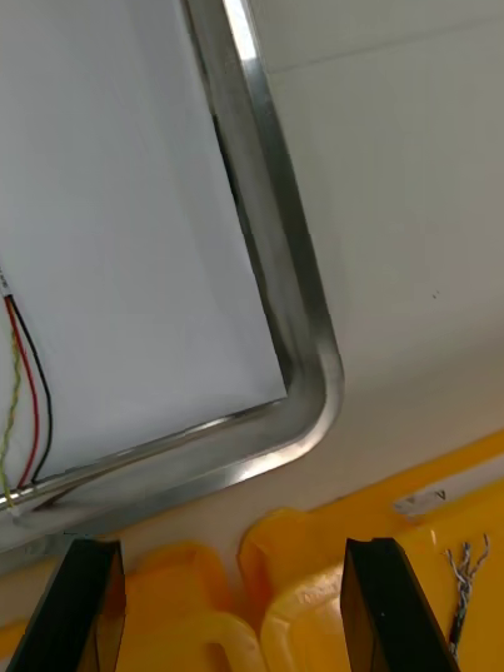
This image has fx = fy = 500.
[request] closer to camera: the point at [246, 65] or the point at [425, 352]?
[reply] The point at [246, 65].
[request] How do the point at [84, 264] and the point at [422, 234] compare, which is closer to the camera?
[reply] The point at [84, 264].
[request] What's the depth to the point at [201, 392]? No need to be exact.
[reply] 0.26 metres.
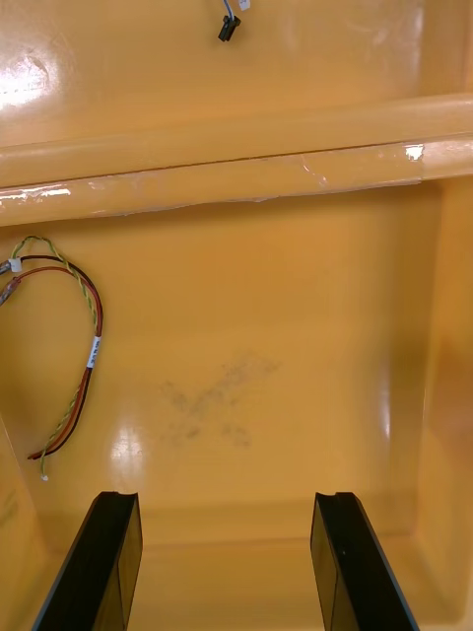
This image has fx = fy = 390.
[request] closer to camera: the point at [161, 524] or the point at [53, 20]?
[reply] The point at [53, 20].
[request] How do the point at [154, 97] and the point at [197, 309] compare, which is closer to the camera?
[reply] The point at [154, 97].
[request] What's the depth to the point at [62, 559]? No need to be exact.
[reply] 0.31 metres.
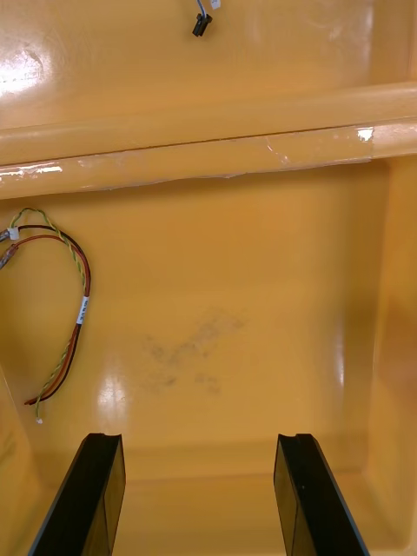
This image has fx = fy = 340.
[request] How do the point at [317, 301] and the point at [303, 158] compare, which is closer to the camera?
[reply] The point at [303, 158].
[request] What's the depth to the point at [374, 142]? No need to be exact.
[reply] 0.15 metres.
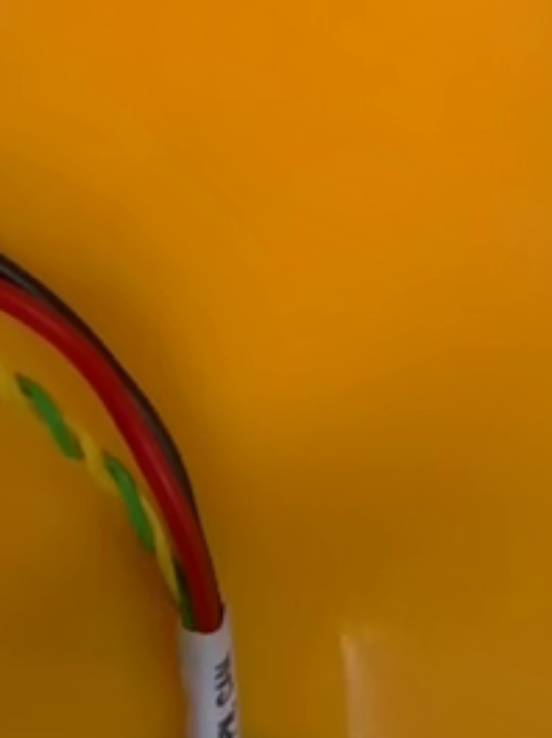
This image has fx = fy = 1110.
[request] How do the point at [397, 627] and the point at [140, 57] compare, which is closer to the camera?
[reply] The point at [140, 57].
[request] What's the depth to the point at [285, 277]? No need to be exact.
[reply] 0.08 metres.
